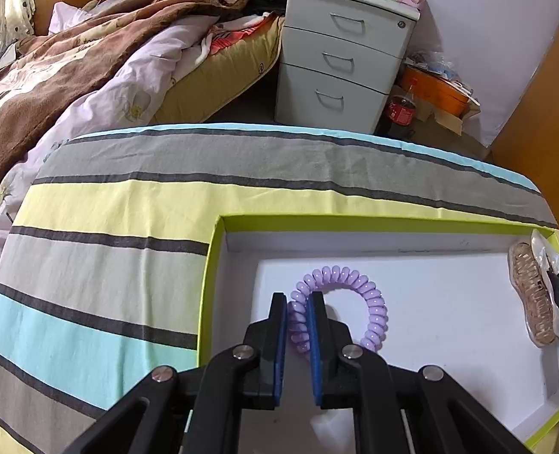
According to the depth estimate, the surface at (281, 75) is 81.7 centimetres from the camera.
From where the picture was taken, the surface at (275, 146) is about 19.3 centimetres away.
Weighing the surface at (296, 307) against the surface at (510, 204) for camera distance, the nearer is the surface at (296, 307).
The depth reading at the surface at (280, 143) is 19.6 centimetres.
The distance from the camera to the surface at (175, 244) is 14.4 centimetres.
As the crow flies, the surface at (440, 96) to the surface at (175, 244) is 109.0 centimetres.
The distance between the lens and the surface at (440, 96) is 80.3 centimetres.
